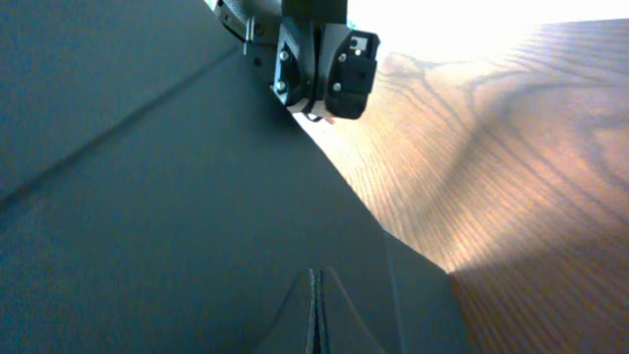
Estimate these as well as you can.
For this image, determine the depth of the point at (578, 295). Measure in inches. 7.8
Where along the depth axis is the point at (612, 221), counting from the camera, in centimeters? 20.4
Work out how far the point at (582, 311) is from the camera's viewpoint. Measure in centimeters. 19.1
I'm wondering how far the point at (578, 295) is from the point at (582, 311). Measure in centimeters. 1.0
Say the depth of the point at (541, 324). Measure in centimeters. 20.6
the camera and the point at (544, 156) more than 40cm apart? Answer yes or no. No
